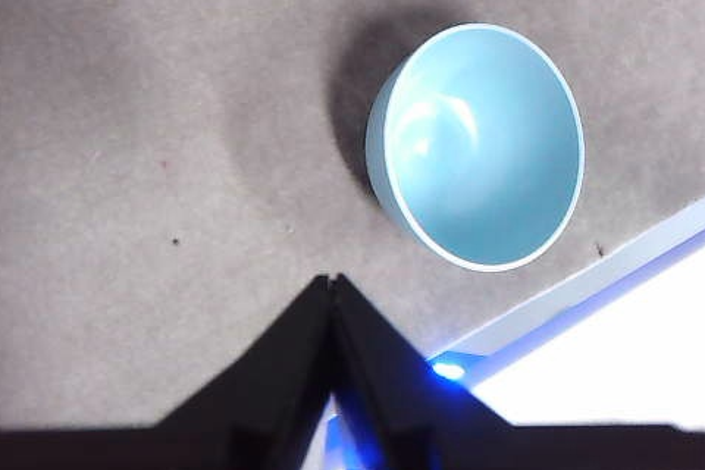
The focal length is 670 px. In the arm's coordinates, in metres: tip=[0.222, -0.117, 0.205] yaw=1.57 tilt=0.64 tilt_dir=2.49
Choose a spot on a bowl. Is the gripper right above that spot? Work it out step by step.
Bowl: at (478, 146)
Where the gripper would land: (153, 284)
Error right in the image ≈ 0.176 m
Error up in the image ≈ 0.073 m
Image right, in the arm's axes = (cos(yaw), sin(yaw)) = (cos(1.57), sin(1.57)) = (0.001, 1.000)
Image up, in the arm's axes = (-sin(yaw), cos(yaw)) = (-1.000, 0.001)
Move = error right * image right + error up * image up = 0.176 * (0.001, 1.000) + 0.073 * (-1.000, 0.001) = (-0.073, 0.176) m
Goal = tip + move = (0.222, -0.117) + (-0.073, 0.176) = (0.149, 0.059) m
Distance to move = sqrt((-0.073)^2 + 0.176^2) = 0.191 m
Lined up (within 0.02 m)? 0.191 >= 0.02, so no
